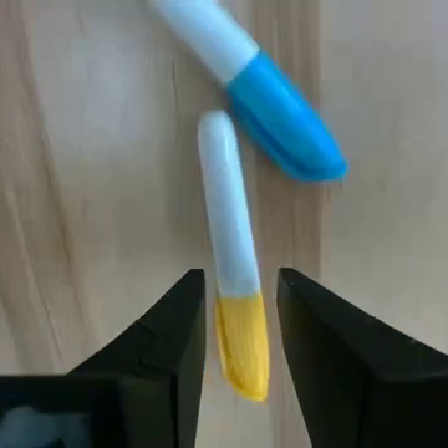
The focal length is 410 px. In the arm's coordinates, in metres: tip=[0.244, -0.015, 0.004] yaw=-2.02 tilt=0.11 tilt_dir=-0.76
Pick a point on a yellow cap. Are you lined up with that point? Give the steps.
Yellow cap: pixel (243, 342)
Going straight down, the gripper lands at: (247, 285)
Gap right in the picture: about -0.001 m
Gap up in the picture: about -0.017 m
Picture right, in the arm's axes = (cos(yaw), sin(yaw)) = (cos(-2.02), sin(-2.02)) = (-0.434, -0.901)
Picture up, in the arm's axes = (-sin(yaw), cos(yaw)) = (0.901, -0.434)
Move = gap right * picture right + gap up * picture up = -0.001 * (-0.434, -0.901) + (-0.017) * (0.901, -0.434) = (-0.015, 0.008) m
Target = tip + move = (0.244, -0.015) + (-0.015, 0.008) = (0.229, -0.007) m
Distance to move = sqrt((-0.015)^2 + 0.008^2) = 0.017 m
Lined up (within 0.02 m)? 0.017 < 0.02, so yes
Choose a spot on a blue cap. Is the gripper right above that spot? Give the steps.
Blue cap: pixel (250, 80)
Going straight down, the gripper lands at: (247, 285)
Gap right in the picture: about 0.000 m
Gap up in the picture: about 0.055 m
Picture right, in the arm's axes = (cos(yaw), sin(yaw)) = (cos(-2.02), sin(-2.02)) = (-0.434, -0.901)
Picture up, in the arm's axes = (-sin(yaw), cos(yaw)) = (0.901, -0.434)
Move = gap right * picture right + gap up * picture up = 0.000 * (-0.434, -0.901) + 0.055 * (0.901, -0.434) = (0.050, -0.024) m
Target = tip + move = (0.244, -0.015) + (0.050, -0.024) = (0.294, -0.039) m
Distance to move = sqrt(0.050^2 + (-0.024)^2) = 0.055 m
Lined up (within 0.02 m)? 0.055 >= 0.02, so no
